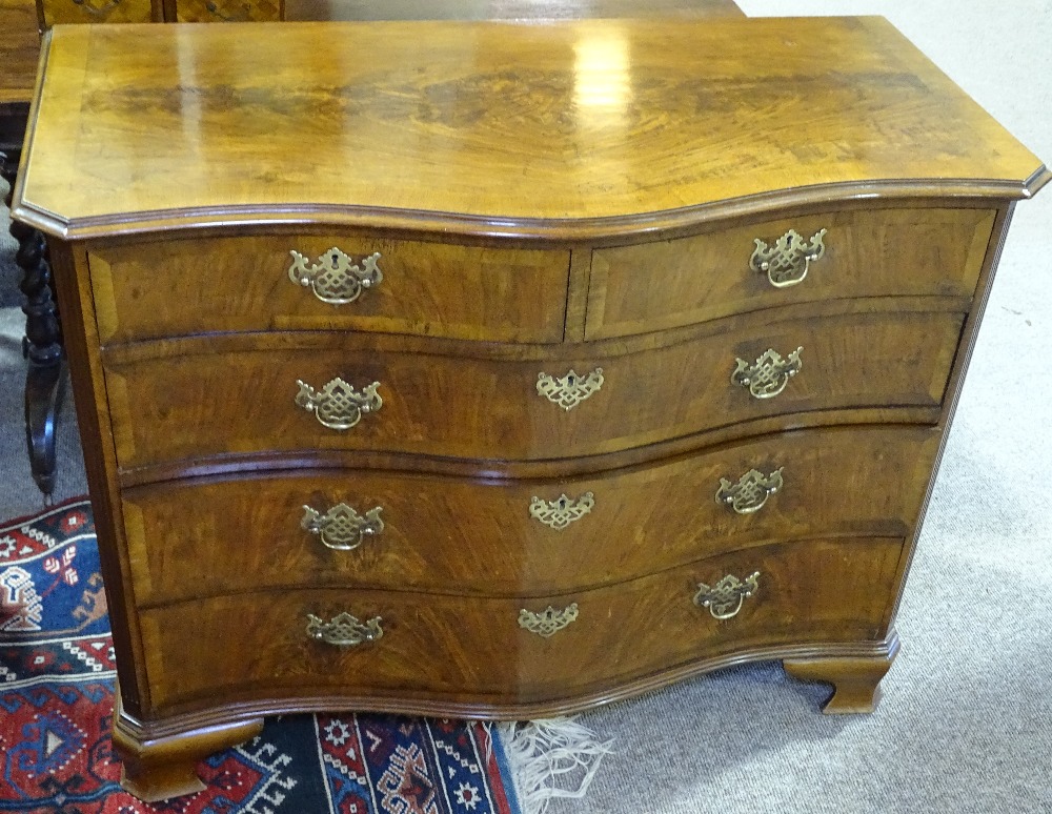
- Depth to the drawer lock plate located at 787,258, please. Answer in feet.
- 6.8ft
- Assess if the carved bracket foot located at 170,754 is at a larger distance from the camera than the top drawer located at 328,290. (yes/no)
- yes
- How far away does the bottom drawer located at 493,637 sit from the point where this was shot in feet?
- 7.6ft
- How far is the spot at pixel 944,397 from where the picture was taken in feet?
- 7.4ft
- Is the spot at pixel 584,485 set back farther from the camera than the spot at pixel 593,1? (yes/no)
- no
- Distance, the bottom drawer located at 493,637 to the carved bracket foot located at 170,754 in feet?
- 1.4ft
